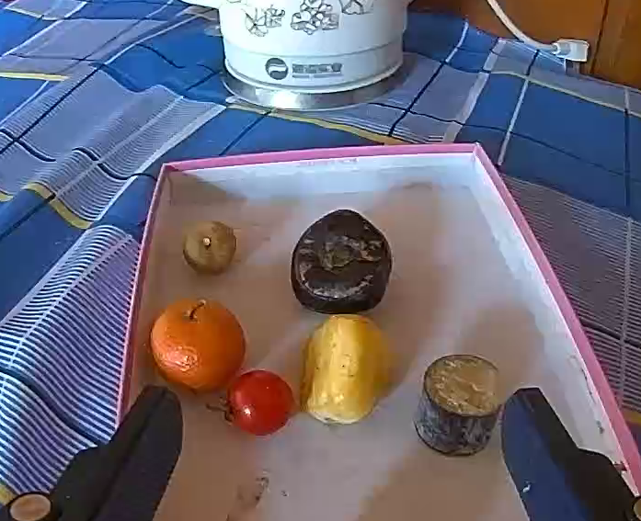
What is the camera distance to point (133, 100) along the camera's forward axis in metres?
0.416

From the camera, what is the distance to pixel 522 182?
345 mm

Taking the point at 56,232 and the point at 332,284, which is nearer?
the point at 332,284

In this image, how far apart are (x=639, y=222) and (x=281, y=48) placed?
0.273m

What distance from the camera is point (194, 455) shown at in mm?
215

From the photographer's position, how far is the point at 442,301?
10.69 inches

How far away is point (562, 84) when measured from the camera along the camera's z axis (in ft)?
1.489

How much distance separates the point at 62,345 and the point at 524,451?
8.35 inches

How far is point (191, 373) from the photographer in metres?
0.217

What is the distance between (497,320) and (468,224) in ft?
0.227

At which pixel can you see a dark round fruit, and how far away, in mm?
(342,261), 257 mm

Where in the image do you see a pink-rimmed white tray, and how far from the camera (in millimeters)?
(467, 262), 291 millimeters

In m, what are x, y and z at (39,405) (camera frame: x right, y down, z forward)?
(-0.121, 0.063, 0.217)

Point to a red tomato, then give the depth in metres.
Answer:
[259, 401], 0.210 metres

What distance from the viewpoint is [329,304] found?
25.6 centimetres

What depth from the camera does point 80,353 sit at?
0.800ft

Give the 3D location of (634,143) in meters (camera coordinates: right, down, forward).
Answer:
(0.247, -0.091, 0.390)

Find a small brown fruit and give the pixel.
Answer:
[209,244]

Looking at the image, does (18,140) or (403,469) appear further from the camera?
(18,140)

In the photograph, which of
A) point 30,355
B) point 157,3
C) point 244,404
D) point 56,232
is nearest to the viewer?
point 244,404

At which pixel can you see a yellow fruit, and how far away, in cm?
(345,368), 21.3 cm

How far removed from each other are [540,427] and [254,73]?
37.1cm
